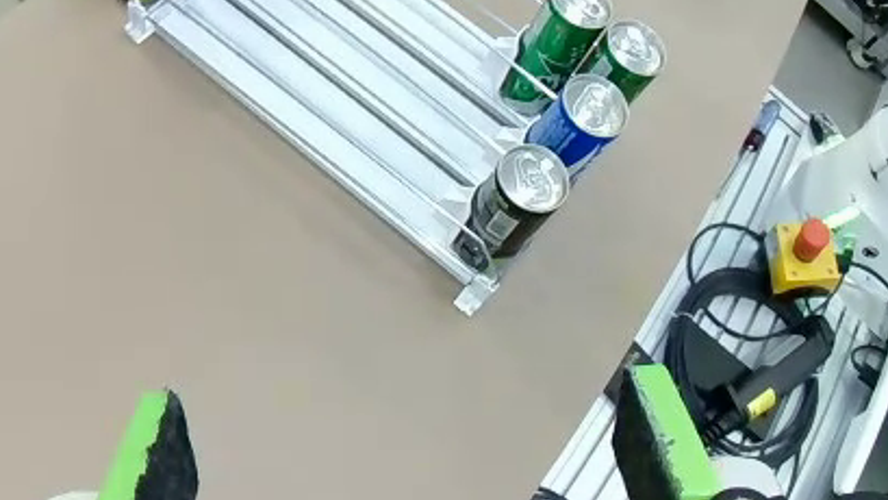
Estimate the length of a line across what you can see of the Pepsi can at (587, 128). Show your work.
True span ≈ 4.6 cm
Opposite edges: (558, 101), (606, 145)
Apparent span = √((606 − 558)² + (145 − 101)²) = 65 px
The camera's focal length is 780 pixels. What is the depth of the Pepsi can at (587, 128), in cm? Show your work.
Depth = focal length × true span / apparent span = 780 × 4.6 / 65 = 55.2 cm
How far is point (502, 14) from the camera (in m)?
0.741
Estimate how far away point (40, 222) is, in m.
0.578
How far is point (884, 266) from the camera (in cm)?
82.2
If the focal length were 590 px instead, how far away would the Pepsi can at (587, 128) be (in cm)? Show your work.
Depth = focal length × true span / apparent span = 590 × 4.6 / 65 = 41.8 cm
